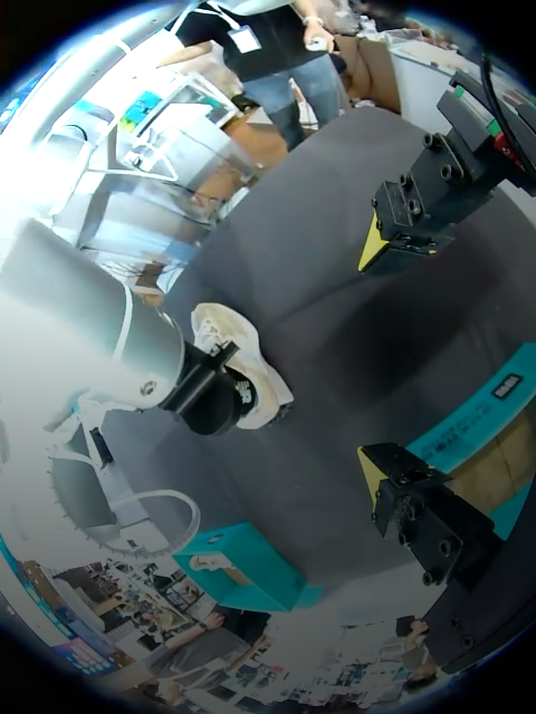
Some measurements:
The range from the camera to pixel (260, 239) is 46.2 cm.
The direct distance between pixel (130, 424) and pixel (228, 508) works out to 49.6 cm.
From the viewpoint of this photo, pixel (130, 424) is 76.5 cm away.
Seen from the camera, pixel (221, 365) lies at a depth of 30.2 cm.
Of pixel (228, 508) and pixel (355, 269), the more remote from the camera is pixel (228, 508).
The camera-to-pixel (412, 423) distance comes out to 35.9 cm.
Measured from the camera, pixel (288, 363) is 45.8 cm away.
